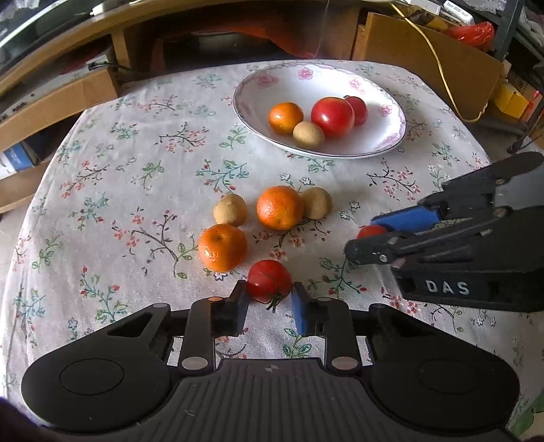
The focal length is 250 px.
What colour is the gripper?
The gripper is black.

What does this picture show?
A black gripper is at a small red fruit or vegetable on a floral-patterned surface, with more small round produce nearby and in a bowl, and another black robotic device at the right.

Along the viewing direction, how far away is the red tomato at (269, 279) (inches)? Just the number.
5.9

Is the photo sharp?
It is mostly clear, though a little soft in places.

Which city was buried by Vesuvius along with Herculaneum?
Pompeii

